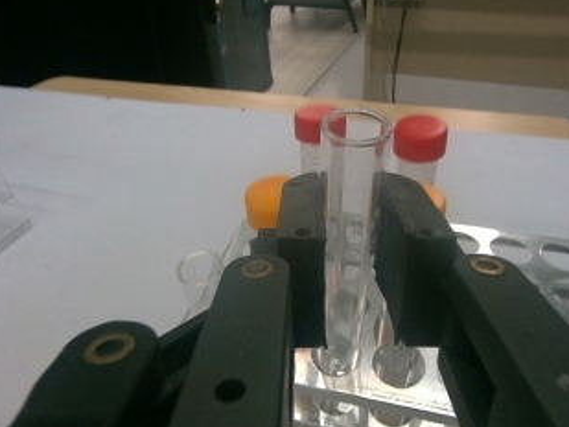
Q1. Between the point at [413, 56] and the point at [2, 26], which is further from where the shot was taken?
A1. point at [413, 56]

Q2. What's the camera depth reading for the point at [273, 85]? Report lengths in feet. Just the number.
A2. 7.8

Q3. Tell me the distance from the viewpoint to the point at [418, 85]. Report lengths in feet. Just the number.
A3. 7.1

Q4. In three-dimensional space, how far apart are the point at [2, 26] and the point at [413, 56]? Report lengths in feet. Just the number.
A4. 4.1

